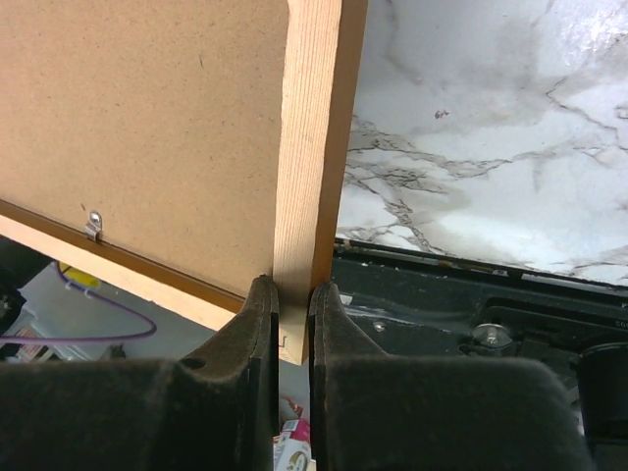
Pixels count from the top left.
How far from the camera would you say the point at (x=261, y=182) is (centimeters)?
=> roughly 13.2 cm
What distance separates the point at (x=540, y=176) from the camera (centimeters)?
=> roughly 21.3 cm
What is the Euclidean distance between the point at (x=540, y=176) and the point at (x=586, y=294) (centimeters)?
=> roughly 10.4 cm
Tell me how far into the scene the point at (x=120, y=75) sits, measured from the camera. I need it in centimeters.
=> roughly 14.6 cm
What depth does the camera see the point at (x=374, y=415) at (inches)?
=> roughly 1.2 in
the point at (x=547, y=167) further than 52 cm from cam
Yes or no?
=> no
